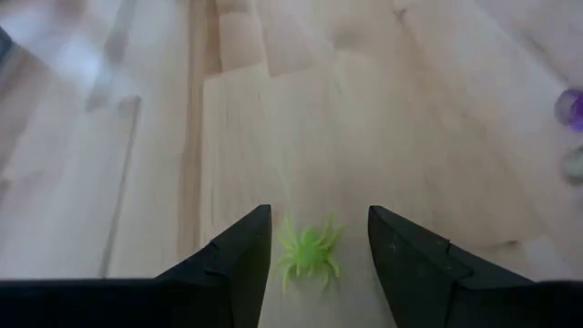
From where this photo was taken, how far away is the yellow-green spider trinket at (308, 251)?
(A) 4.6 inches (B) 13.4 inches (C) 7.8 inches (D) 23.0 inches
A
From where this photo was taken, how far away is the point at (377, 128)?
(A) 11.4 inches (B) 5.6 inches (C) 46.6 inches (D) 23.0 inches
B
From where this photo was taken, how far away is the point at (46, 49)?
(A) 4.9 inches (B) 45.9 inches (C) 21.8 inches (D) 10.3 inches
D
From where this photo was taken, how far away is the point at (149, 132)?
(A) 10.4 inches (B) 4.5 inches (C) 6.8 inches
C
